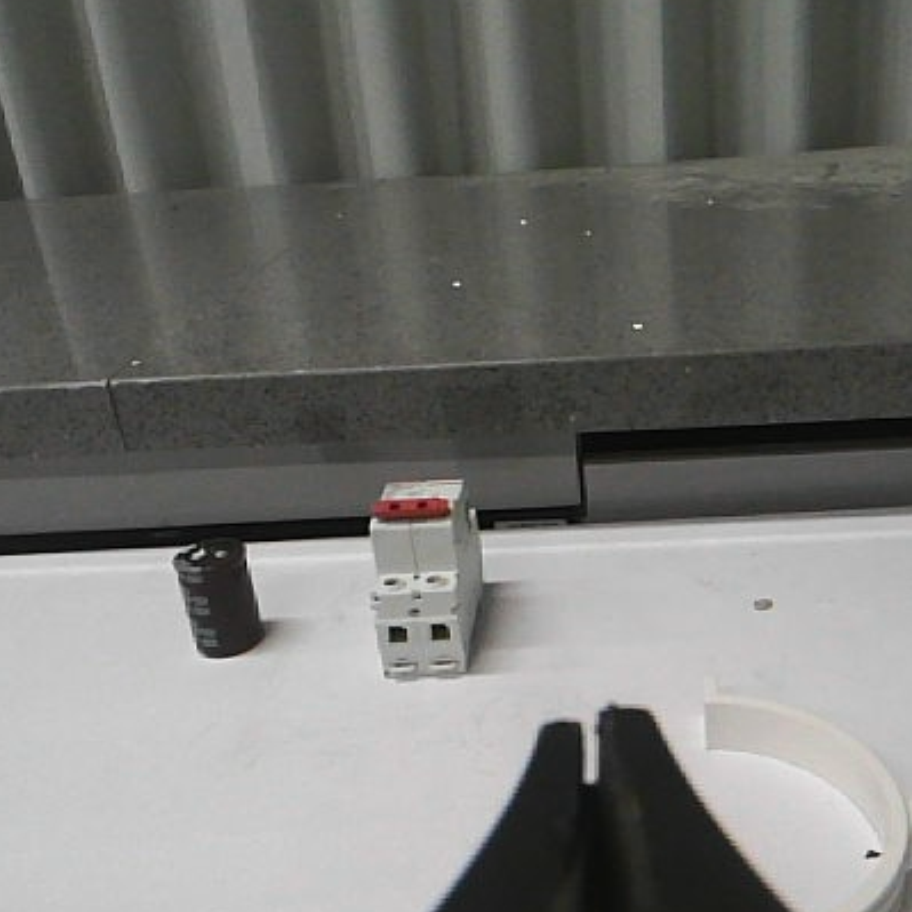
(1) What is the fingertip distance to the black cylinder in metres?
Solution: 0.413
